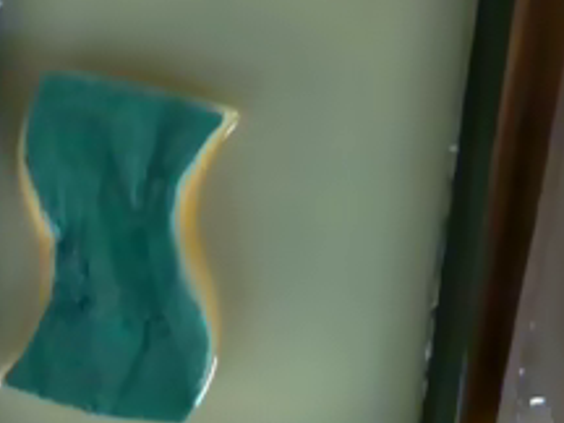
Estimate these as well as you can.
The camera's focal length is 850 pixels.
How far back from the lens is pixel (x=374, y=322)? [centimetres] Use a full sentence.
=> In camera coordinates, pixel (x=374, y=322) has a depth of 33.7 cm.
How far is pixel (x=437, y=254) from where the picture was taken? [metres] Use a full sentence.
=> In this image, the depth of pixel (x=437, y=254) is roughly 0.337 m.
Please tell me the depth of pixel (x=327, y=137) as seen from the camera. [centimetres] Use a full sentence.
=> The distance from the camera to pixel (x=327, y=137) is 33.2 cm.
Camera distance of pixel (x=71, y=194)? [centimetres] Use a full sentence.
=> Along the camera's viewing axis, pixel (x=71, y=194) is 30.6 cm out.
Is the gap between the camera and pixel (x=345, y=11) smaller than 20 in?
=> yes
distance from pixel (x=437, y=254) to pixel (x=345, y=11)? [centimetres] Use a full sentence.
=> Between pixel (x=437, y=254) and pixel (x=345, y=11), the distance is 10.3 cm.
